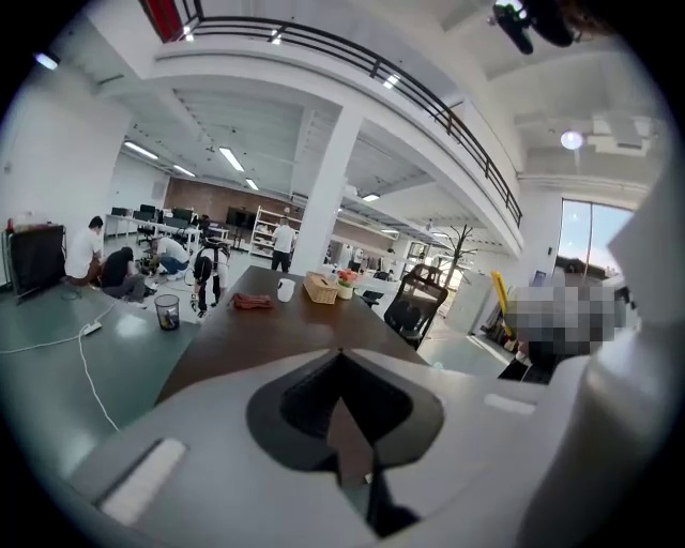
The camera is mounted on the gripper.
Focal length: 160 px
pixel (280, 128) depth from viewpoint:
182 centimeters
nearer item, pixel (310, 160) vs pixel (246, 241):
pixel (310, 160)
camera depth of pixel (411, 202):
339 centimeters
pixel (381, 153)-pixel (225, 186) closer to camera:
pixel (381, 153)
